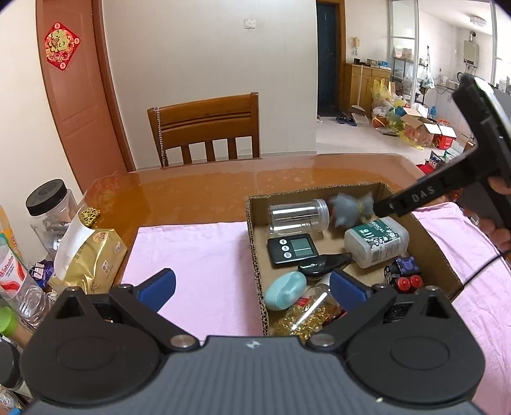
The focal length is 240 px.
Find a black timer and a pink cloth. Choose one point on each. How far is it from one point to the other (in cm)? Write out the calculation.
Black timer: pixel (284, 250), depth ≈ 34.0 cm
Pink cloth: pixel (215, 300), depth ≈ 30.6 cm
Gap in the image plane ≈ 11.6 cm
Depth gap = 34.0 - 30.6 = 3.4 cm
Straight-line distance = √(gap in the image plane² + depth gap²) = √(11.6² + 3.4²) = 12.1 cm
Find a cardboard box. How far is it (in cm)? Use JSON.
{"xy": [419, 130], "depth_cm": 233.8}
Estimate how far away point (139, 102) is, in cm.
174.6
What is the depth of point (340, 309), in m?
0.227
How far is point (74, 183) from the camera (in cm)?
117.6
